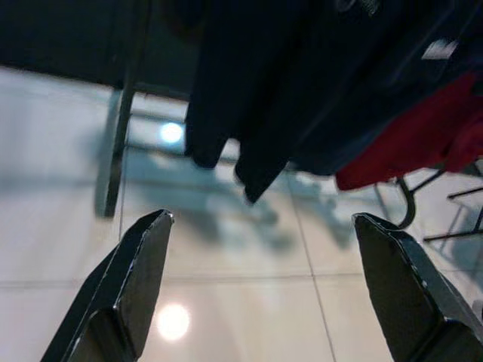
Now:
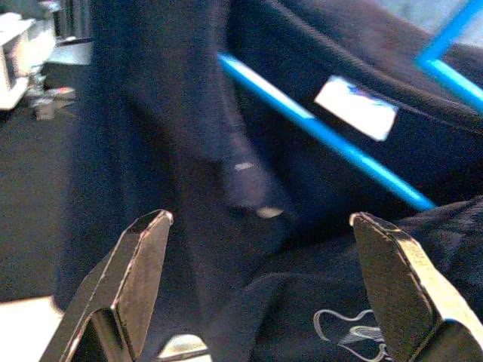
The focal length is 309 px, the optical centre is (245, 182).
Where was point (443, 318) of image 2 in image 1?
on the gripper
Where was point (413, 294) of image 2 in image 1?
on the gripper
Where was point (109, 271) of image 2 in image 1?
on the gripper
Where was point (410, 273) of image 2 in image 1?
on the gripper
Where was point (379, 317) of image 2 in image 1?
on the gripper
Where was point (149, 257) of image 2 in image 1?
on the gripper
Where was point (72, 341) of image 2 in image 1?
on the gripper
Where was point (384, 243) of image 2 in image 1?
on the gripper
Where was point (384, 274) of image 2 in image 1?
on the gripper
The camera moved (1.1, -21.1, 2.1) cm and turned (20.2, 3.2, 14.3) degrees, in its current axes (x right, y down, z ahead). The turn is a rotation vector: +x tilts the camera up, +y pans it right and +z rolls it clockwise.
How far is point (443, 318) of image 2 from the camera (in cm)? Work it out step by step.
Same point in image 1: it moves with the camera, so can't triangulate
Depth by eye ≈ 6.5 cm
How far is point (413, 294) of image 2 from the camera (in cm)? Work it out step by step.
Same point in image 1: it moves with the camera, so can't triangulate
Depth by eye ≈ 7.4 cm
